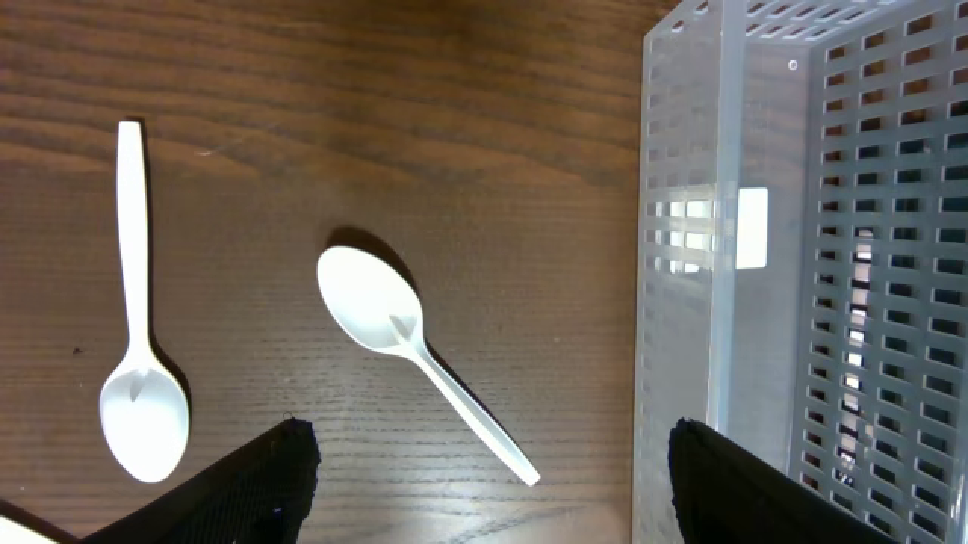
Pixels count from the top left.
Is the pointing axis of your fingers within 2 inches of the spoon at pixel <371, 299>? No
How far forward of the tool tip is the spoon at pixel <371, 299>, along the tool axis, in inches? Approx. 5.4 inches
